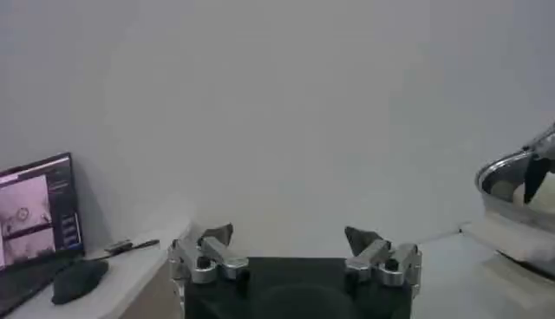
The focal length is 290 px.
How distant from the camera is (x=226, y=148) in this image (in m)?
0.677

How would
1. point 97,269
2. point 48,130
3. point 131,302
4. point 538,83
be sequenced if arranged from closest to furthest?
point 131,302 → point 97,269 → point 538,83 → point 48,130

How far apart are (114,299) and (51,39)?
2.023ft

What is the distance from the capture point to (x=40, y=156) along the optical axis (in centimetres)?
69.9

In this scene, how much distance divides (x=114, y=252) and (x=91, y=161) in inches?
9.42

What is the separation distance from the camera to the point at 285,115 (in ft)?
2.170

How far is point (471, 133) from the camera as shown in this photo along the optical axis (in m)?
0.657

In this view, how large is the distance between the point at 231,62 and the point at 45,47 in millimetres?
437

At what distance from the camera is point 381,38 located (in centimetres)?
62.8

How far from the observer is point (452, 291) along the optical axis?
0.509 metres

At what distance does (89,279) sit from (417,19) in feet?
2.631

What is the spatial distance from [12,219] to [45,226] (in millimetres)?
87

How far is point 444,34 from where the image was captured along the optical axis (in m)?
0.619

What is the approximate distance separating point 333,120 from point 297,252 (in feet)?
1.088

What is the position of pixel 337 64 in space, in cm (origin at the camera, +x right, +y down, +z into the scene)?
(13.3, -22.1, 64.1)

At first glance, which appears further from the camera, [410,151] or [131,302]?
[410,151]

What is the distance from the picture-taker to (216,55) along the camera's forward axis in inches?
25.54

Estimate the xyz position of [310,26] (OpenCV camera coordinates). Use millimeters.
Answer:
(72, -303, 632)

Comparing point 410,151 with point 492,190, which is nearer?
point 492,190

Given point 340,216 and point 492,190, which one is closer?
point 492,190

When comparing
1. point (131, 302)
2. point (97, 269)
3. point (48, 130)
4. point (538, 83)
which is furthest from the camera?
point (48, 130)

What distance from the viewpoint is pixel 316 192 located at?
2.245 feet

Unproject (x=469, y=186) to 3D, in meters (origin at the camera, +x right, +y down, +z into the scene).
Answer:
(0.456, 0.056, 0.678)
